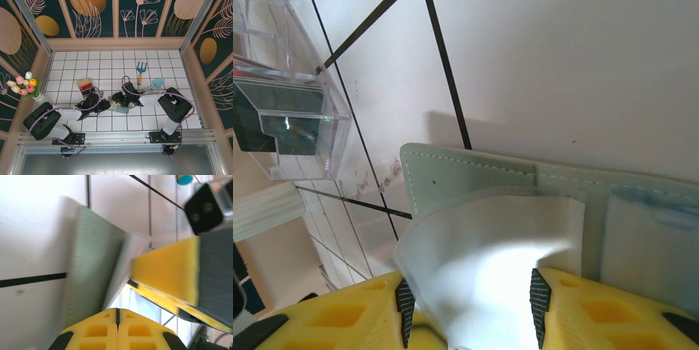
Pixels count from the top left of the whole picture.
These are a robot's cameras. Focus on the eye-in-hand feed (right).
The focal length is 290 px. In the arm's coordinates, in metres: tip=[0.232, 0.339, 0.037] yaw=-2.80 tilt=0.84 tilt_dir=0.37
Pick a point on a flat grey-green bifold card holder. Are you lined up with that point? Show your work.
Flat grey-green bifold card holder: pixel (473, 178)
Spot straight below the gripper: (501, 262)
Gap right in the picture ≈ -0.017 m
Gap up in the picture ≈ 0.026 m
Picture right, in the arm's axes = (cos(yaw), sin(yaw)) = (cos(-2.80), sin(-2.80)) = (-0.942, -0.335)
Picture up, in the arm's axes = (-sin(yaw), cos(yaw)) = (0.335, -0.942)
Move = gap right * picture right + gap up * picture up = -0.017 * (-0.942, -0.335) + 0.026 * (0.335, -0.942) = (0.025, -0.019) m
New position = tip + move = (0.232, 0.339) + (0.025, -0.019) = (0.257, 0.320) m
Distance to move = sqrt(0.025^2 + (-0.019)^2) = 0.031 m
Lined up (within 0.02 m)? 0.031 >= 0.02, so no
